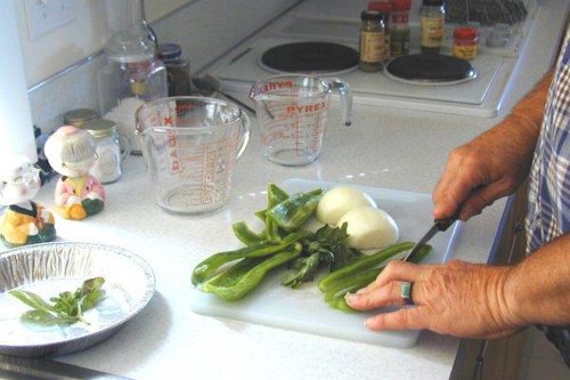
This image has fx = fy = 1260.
Compute the real length of the glass canister located at [130, 80]. ~0.6 feet
Give your best guess for how wide the large pyrex measuring cup located at [192, 150] is. ~0.5 feet
The halved green pepper located at [247, 274] is how far from the glass canister located at [130, 80]? ~1.7 feet
What's the actual width across the glass canister located at [130, 80]? ~0.3 feet
Tell me the distance between the camera and the large pyrex measuring cup located at [192, 150]. ~5.5 feet
For this image, determine the depth of the halved green pepper located at [247, 274]. ~4.9 feet
